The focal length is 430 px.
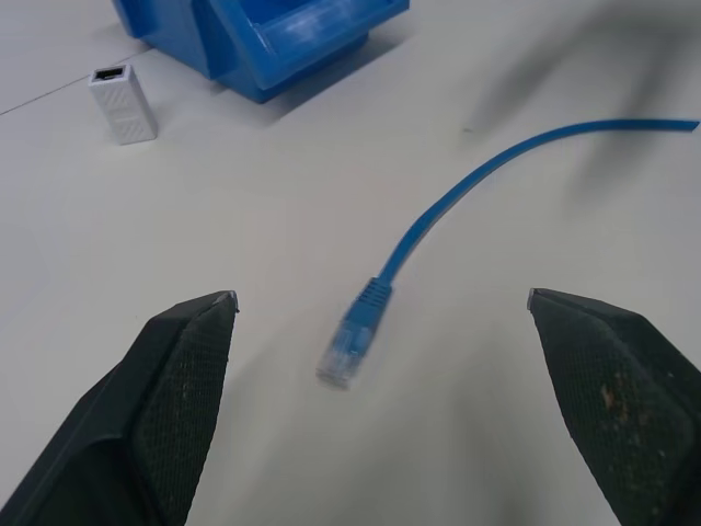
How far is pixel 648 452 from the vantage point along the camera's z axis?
62mm

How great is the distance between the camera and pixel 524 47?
26.9cm

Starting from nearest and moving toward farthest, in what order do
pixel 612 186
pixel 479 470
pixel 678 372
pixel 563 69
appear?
pixel 678 372, pixel 479 470, pixel 612 186, pixel 563 69

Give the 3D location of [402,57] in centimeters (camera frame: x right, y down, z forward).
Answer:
(3.2, -12.9, 26.7)

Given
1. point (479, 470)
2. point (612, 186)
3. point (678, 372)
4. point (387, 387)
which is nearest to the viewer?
point (678, 372)

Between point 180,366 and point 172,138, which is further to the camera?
point 172,138

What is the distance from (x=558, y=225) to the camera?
18.0 centimetres

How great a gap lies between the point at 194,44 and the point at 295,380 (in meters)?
0.209

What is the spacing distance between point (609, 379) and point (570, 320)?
0.016 meters

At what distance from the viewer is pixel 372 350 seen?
0.145 metres

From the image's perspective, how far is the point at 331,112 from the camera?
23.8 cm

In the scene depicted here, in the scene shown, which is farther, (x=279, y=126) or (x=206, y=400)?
(x=279, y=126)

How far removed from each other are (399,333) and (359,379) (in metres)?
0.021

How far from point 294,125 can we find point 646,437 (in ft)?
0.692

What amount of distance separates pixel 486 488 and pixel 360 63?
0.798ft

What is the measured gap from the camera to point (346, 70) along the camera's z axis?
0.858 ft

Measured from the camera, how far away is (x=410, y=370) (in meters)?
0.139

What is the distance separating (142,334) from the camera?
72 mm

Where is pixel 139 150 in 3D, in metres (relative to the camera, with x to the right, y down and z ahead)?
(-0.111, -0.060, 0.226)

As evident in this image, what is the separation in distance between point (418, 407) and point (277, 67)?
6.82 inches

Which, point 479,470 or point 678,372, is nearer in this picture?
point 678,372

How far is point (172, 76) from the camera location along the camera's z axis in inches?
10.64

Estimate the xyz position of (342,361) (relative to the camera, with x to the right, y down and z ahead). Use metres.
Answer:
(-0.003, 0.031, 0.140)
